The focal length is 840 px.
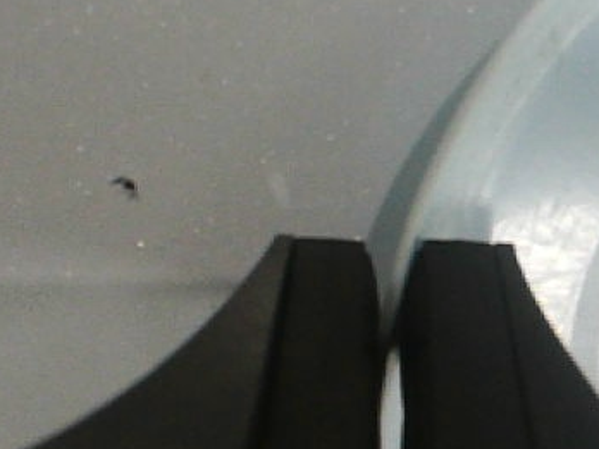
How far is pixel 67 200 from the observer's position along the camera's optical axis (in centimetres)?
12.4

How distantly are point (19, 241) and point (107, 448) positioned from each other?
0.190 ft

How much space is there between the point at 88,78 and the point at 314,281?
0.043m

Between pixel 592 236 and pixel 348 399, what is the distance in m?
0.058

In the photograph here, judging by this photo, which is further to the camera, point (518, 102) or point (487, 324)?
point (518, 102)

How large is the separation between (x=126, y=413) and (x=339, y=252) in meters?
0.039

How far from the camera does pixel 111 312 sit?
0.131 meters

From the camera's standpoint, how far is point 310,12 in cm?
11.5

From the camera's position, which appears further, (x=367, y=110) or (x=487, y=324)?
(x=367, y=110)

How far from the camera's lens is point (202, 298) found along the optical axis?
0.428 ft

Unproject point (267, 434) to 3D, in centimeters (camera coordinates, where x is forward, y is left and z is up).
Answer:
(8.0, 0.3, -1.9)

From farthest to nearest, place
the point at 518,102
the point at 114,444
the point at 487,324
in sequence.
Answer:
the point at 518,102, the point at 487,324, the point at 114,444

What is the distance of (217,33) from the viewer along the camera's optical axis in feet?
0.380

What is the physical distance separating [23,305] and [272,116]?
0.147ft

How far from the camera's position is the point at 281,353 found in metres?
0.092

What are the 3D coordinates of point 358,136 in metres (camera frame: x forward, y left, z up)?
(0.122, -0.008, 0.013)

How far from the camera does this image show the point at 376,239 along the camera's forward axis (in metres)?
0.128

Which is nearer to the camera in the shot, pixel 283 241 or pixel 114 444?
pixel 114 444

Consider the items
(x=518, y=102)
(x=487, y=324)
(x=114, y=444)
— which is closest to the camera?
(x=114, y=444)

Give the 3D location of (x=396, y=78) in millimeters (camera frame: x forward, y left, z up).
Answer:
(119, -14, 21)

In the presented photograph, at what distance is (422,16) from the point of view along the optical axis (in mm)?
115

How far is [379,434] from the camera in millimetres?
83

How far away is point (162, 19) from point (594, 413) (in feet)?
0.241
